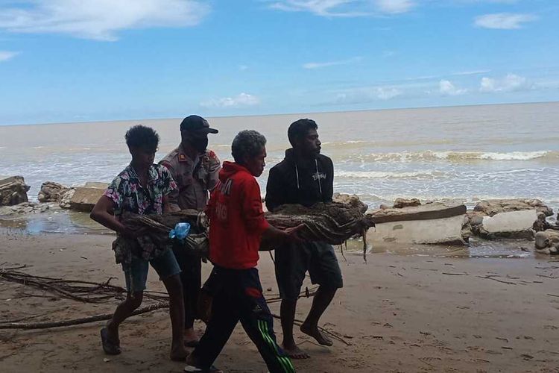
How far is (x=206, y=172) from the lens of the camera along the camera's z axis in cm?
422

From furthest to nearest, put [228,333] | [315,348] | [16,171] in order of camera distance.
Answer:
[16,171] > [315,348] > [228,333]

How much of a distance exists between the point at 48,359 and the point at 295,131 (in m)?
2.53

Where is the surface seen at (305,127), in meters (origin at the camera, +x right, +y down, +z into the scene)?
(0.19, -0.44, 4.06)

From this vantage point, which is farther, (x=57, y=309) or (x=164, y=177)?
(x=57, y=309)

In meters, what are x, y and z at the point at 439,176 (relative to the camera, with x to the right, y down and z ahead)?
(6.08, -0.38, 20.56)

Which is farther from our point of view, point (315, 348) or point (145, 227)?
point (315, 348)

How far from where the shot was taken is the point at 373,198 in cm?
1591

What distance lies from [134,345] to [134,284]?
2.81 feet

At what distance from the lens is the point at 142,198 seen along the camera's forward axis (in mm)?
3758

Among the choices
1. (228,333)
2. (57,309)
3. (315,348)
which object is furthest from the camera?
(57,309)

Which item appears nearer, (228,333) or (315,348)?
(228,333)

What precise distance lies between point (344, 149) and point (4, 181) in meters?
21.7

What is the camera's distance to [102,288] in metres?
5.86

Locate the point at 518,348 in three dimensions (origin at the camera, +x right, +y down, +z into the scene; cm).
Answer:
(202, 137, 457)

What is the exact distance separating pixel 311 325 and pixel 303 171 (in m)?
1.23

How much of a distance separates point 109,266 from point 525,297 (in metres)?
5.39

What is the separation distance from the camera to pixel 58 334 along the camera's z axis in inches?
181

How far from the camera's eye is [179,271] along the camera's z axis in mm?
3855

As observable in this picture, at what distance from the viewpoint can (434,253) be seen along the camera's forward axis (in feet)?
29.1

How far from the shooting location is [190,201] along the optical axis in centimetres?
420

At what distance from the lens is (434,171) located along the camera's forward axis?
72.3 ft

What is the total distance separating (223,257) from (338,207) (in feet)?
3.54
